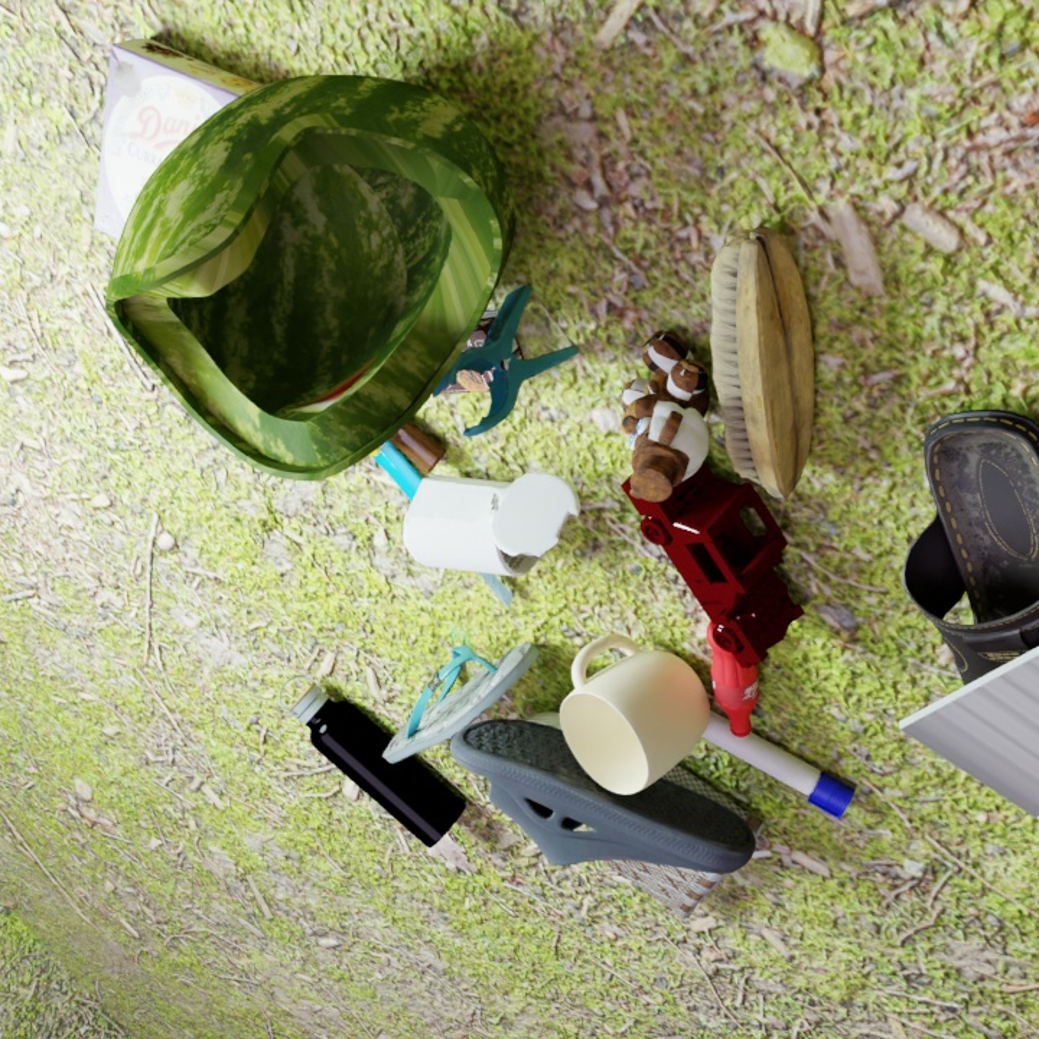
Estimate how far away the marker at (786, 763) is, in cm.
109.4
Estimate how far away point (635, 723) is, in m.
1.031
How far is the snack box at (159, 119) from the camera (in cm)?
98.3
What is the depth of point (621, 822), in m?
1.083
